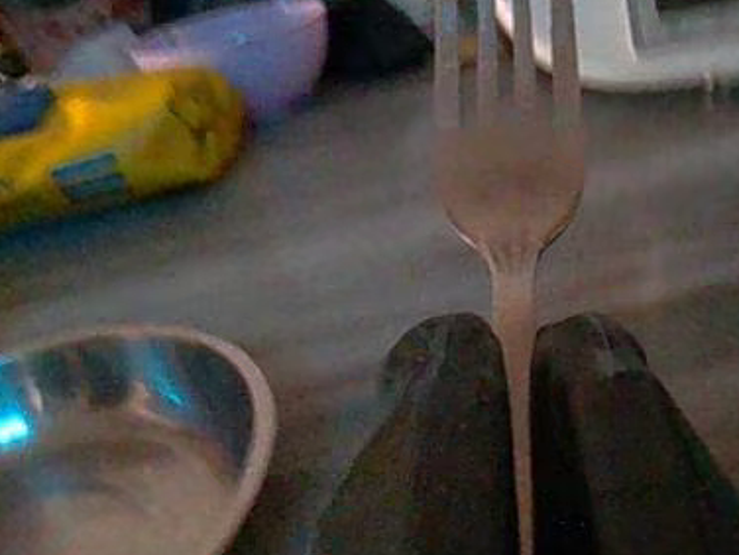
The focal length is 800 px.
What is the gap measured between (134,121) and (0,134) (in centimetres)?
8.0

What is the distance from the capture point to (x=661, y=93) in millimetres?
431

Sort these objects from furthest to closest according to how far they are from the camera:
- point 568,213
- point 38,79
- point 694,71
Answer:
1. point 38,79
2. point 694,71
3. point 568,213

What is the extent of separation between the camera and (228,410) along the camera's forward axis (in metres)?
0.23

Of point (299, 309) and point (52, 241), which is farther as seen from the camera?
point (52, 241)

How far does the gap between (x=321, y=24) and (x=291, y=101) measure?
0.06 m

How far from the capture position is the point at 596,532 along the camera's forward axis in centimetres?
6.1

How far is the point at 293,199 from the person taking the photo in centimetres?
42.4

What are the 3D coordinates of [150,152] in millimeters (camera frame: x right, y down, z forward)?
(-112, -64, 428)

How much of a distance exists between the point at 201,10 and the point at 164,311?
372 mm

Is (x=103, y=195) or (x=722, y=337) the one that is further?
(x=103, y=195)

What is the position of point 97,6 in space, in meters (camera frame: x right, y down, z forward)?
(-0.194, -0.195, 0.606)

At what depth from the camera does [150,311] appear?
1.131 ft

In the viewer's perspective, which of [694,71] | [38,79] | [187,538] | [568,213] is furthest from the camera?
[38,79]

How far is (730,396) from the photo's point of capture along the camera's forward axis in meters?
0.21

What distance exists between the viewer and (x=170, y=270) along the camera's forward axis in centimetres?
38.1

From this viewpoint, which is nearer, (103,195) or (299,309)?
(299,309)

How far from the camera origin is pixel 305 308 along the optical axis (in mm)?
315

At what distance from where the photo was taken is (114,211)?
0.47 m

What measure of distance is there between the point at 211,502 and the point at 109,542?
0.03 metres

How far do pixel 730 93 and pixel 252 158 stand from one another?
0.28 m

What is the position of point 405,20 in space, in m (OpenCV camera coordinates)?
(0.028, -0.191, 0.601)
